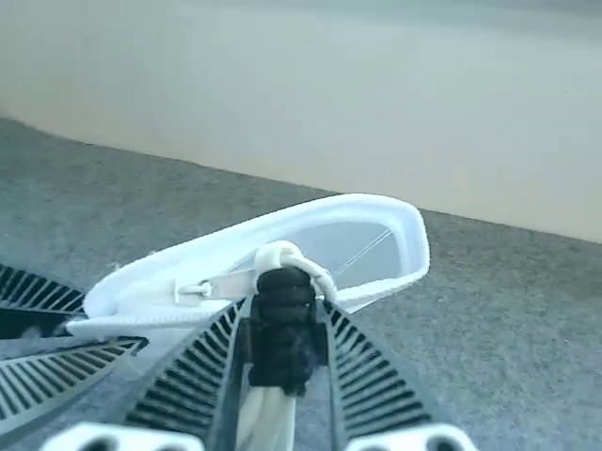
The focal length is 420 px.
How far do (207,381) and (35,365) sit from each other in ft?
0.276

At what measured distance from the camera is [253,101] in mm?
512

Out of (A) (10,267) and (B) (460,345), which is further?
(B) (460,345)

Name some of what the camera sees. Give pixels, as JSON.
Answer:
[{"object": "black cord", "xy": [281, 316]}]

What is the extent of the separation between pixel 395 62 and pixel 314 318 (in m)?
0.408

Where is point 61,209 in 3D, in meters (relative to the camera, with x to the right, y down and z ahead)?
(-0.279, -0.019, 0.473)

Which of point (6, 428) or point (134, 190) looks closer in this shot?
point (6, 428)

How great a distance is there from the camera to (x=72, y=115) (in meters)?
0.591

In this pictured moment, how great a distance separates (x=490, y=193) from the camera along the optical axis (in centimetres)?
51.0

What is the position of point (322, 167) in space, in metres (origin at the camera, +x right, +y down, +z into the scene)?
(0.013, -0.075, 0.545)

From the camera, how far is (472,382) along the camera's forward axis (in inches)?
12.14

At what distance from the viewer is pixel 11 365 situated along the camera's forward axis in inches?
5.26

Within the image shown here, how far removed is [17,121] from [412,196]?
58.1cm

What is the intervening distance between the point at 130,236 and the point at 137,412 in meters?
0.390

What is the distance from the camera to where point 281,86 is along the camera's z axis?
0.495 metres

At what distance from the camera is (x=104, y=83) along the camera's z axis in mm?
548

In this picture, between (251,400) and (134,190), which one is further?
(134,190)

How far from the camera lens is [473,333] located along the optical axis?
13.76 inches
